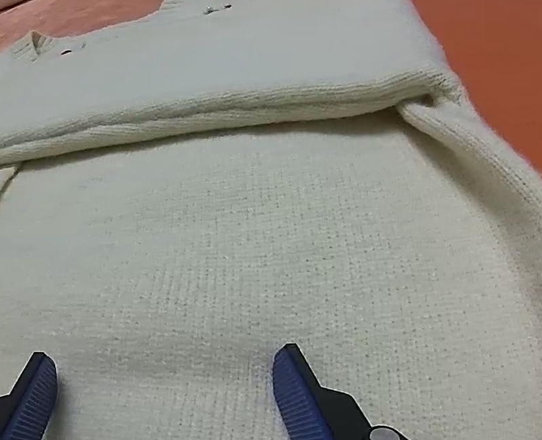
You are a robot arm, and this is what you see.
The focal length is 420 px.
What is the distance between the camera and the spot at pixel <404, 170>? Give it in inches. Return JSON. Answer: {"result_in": 6.2}
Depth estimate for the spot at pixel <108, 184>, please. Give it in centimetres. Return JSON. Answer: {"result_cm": 16.5}
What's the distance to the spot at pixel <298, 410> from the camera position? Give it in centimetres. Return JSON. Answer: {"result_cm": 9.1}
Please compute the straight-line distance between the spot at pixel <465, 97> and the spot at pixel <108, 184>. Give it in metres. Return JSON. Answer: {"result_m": 0.161}
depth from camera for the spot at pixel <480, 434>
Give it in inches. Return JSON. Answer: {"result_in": 3.5}
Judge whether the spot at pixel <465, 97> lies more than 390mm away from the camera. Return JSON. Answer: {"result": false}
